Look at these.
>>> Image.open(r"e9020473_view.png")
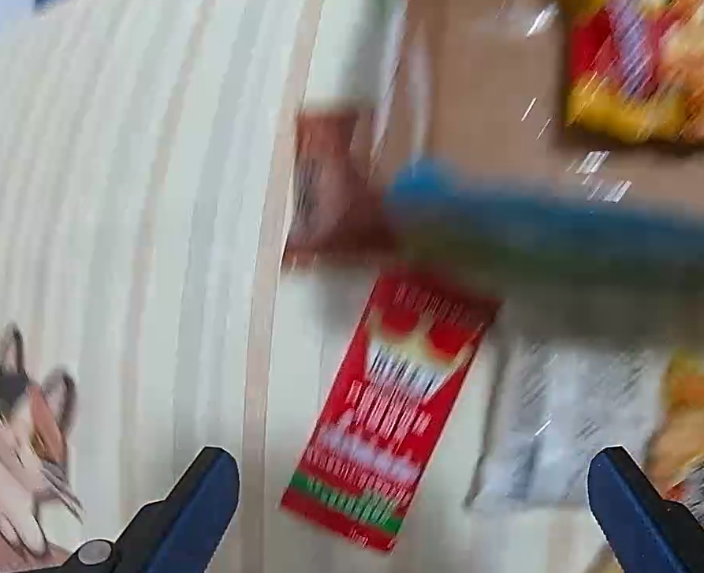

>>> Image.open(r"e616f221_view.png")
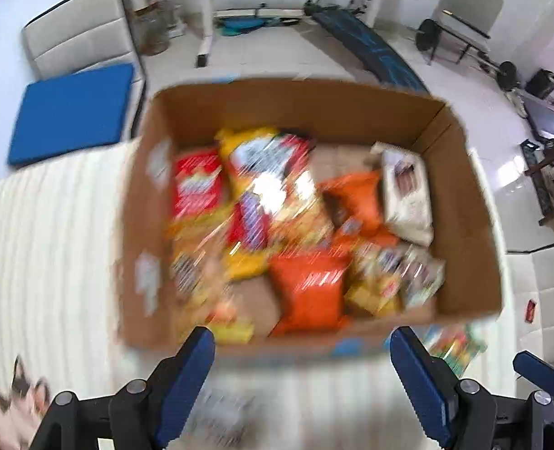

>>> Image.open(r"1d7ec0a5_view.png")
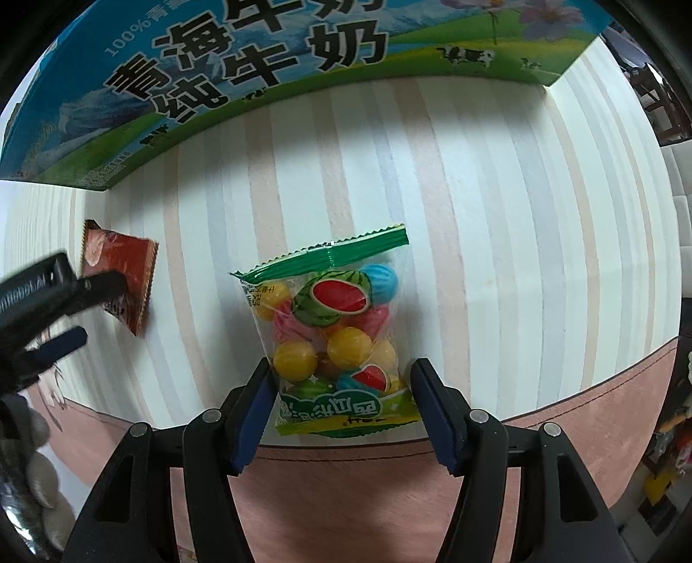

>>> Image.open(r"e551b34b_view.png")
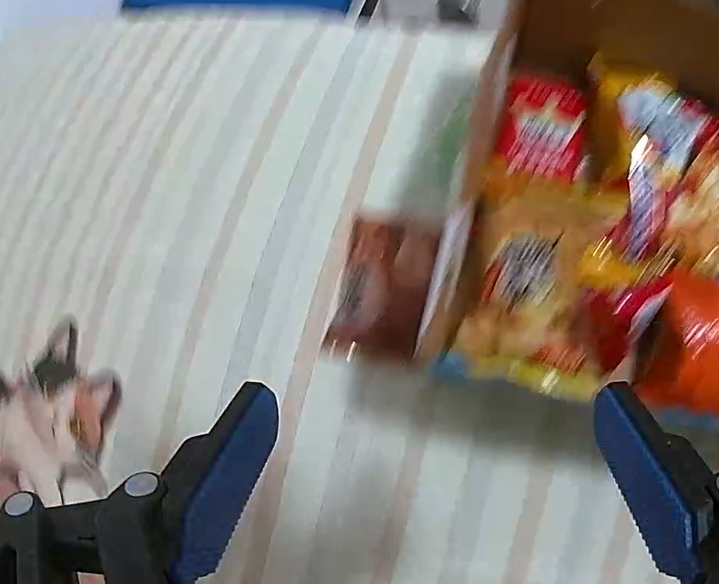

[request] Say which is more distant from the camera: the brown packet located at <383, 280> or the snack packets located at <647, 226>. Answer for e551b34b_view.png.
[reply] The brown packet
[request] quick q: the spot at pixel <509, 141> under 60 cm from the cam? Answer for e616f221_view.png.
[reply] No
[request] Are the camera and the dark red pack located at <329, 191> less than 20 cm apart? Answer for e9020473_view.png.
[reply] No
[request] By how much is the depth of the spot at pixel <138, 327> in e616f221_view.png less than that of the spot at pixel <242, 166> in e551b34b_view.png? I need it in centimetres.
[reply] 15 cm
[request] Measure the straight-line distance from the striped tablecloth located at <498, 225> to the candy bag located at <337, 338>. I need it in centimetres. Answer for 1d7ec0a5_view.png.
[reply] Around 9 cm
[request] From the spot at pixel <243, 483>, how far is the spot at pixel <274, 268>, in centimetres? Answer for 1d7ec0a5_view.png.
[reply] Around 16 cm
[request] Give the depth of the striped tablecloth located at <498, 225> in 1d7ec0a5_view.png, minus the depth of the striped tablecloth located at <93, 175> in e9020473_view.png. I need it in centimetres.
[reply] -18 cm
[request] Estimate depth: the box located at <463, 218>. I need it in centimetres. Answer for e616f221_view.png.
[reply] Around 25 cm
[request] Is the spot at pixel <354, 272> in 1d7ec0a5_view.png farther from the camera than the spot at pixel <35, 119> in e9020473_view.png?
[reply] No
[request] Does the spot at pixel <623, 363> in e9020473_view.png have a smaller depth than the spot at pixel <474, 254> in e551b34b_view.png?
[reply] Yes
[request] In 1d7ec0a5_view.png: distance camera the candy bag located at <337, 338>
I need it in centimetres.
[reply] Around 9 cm
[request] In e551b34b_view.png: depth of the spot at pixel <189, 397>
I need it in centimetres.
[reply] Around 31 cm
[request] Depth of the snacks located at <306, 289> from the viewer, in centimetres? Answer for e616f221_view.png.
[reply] Around 25 cm
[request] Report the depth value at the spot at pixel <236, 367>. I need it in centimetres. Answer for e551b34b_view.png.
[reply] Around 31 cm
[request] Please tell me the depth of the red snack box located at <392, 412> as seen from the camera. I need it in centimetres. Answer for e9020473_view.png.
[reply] Around 22 cm
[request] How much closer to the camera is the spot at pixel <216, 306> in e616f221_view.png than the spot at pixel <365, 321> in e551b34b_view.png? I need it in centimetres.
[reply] 6 cm
